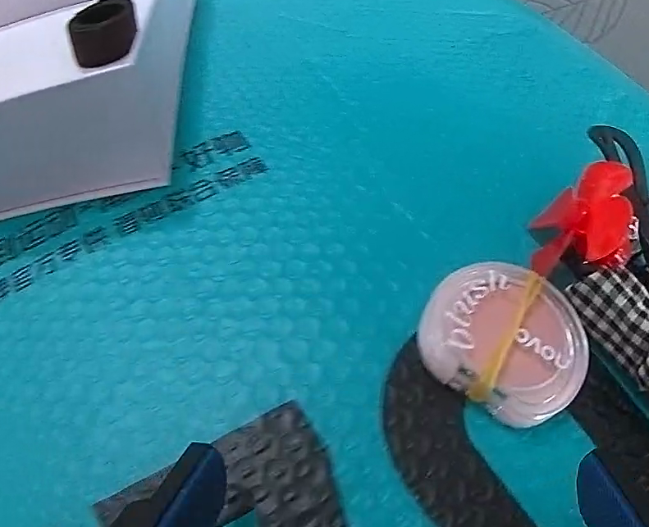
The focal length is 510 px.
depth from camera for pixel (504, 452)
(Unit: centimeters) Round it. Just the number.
13
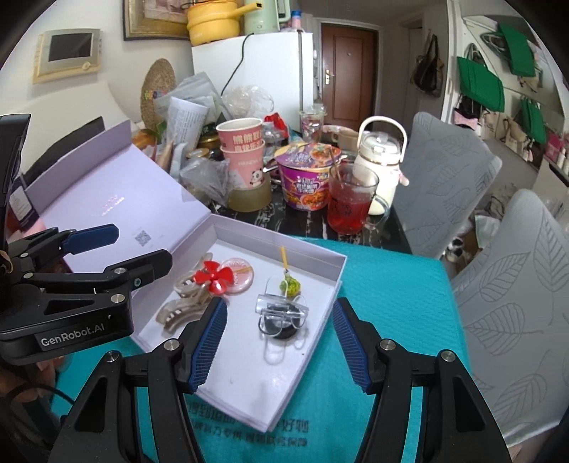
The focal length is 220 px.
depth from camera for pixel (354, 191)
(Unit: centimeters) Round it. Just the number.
32
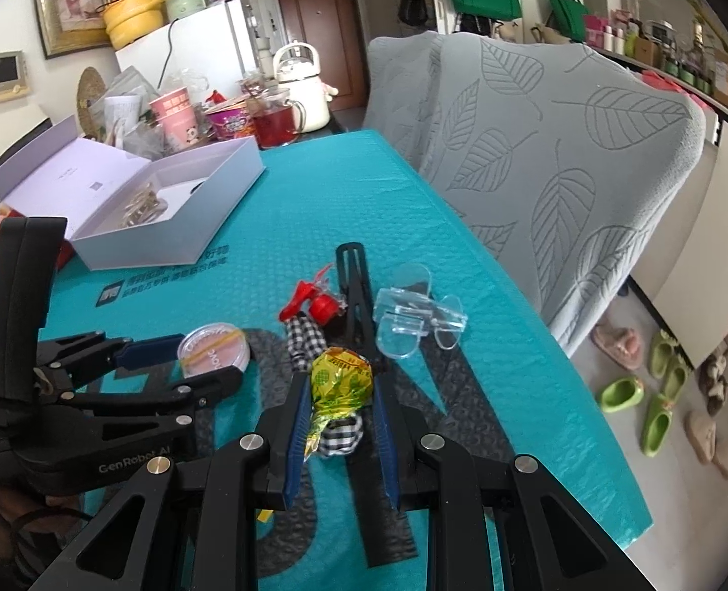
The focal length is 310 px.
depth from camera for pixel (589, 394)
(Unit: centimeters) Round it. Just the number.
14
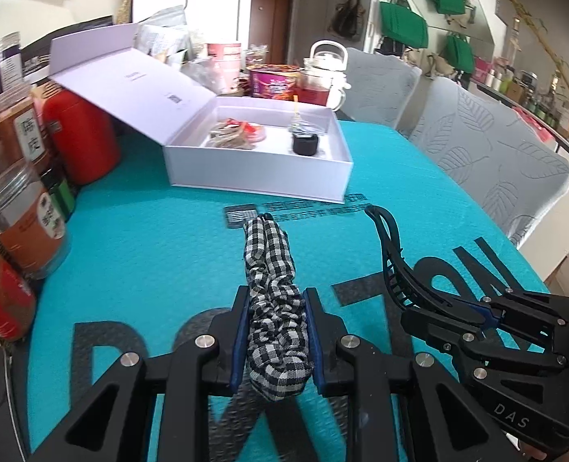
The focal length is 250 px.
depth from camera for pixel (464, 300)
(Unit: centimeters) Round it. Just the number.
13
